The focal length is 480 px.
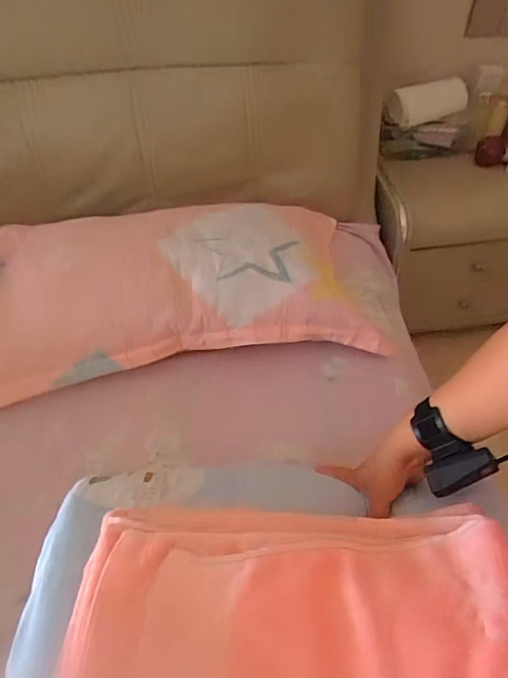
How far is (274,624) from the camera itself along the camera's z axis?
14.64 inches

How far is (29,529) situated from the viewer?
708 mm

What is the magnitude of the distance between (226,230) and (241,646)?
0.702m

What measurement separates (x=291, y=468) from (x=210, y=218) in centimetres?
52.7

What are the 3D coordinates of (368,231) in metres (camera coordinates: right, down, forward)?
(0.285, -0.264, 1.198)

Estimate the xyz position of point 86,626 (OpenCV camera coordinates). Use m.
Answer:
(-0.126, 0.216, 0.350)

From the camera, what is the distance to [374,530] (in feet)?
1.463

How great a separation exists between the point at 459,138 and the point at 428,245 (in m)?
0.351

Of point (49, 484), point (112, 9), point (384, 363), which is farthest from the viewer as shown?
point (112, 9)

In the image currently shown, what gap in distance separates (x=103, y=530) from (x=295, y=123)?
92.8 centimetres

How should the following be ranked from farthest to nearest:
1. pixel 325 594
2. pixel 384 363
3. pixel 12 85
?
pixel 12 85, pixel 384 363, pixel 325 594

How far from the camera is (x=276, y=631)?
0.369 meters

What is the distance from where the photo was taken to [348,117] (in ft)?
3.842

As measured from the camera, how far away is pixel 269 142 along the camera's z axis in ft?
3.455

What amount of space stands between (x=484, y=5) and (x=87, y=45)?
3.230 ft

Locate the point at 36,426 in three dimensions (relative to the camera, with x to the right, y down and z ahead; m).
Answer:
(-0.358, 0.146, 0.796)

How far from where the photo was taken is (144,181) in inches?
43.48

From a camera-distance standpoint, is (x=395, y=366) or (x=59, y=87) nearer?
(x=395, y=366)

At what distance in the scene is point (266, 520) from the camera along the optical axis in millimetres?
441

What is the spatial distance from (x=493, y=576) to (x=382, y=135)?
46.03 inches

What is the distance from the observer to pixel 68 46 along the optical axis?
118.6cm

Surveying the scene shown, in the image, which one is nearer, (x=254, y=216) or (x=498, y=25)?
(x=254, y=216)

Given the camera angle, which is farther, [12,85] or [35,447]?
[12,85]
